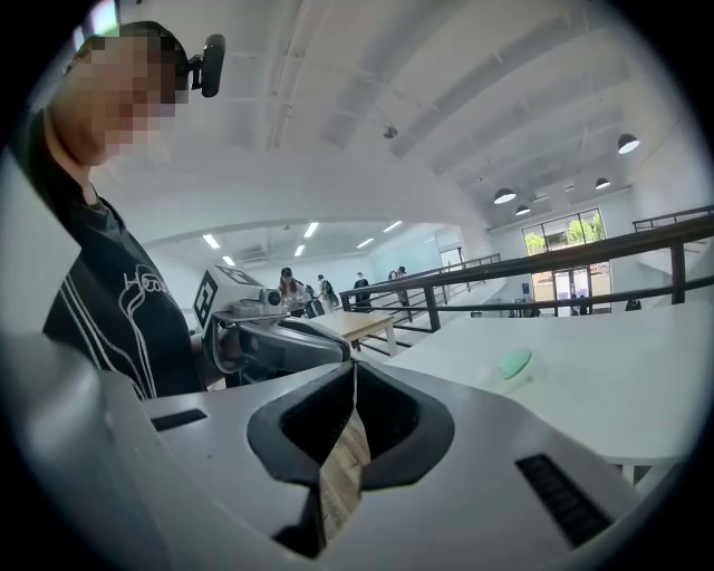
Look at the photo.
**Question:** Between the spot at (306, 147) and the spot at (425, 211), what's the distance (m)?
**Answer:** Roughly 3.087 metres

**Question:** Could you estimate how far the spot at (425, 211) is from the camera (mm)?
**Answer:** Roughly 3961 millimetres

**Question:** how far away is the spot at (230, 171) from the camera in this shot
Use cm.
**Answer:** Roughly 191.1 centimetres

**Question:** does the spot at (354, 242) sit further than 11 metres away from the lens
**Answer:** Nope

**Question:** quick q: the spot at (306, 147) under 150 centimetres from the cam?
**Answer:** Nope

